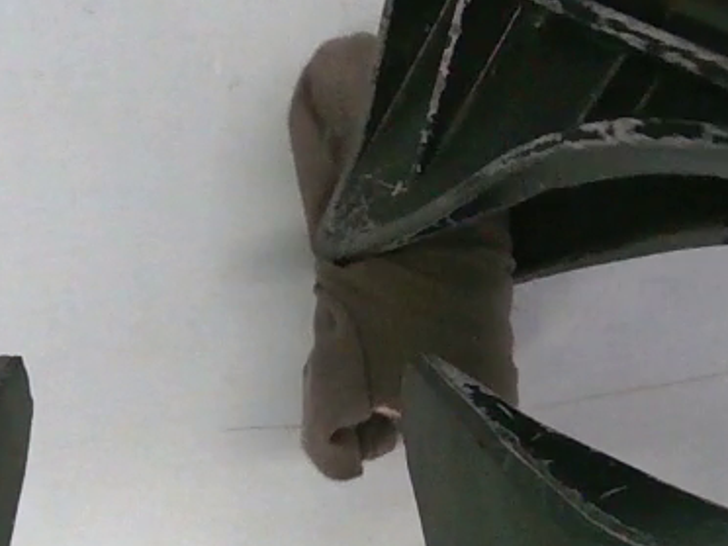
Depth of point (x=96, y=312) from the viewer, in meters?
About 0.213 m
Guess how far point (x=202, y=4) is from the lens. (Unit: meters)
About 0.228 m
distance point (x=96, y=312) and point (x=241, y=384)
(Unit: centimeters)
About 4.5 cm
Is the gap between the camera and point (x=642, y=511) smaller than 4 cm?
No
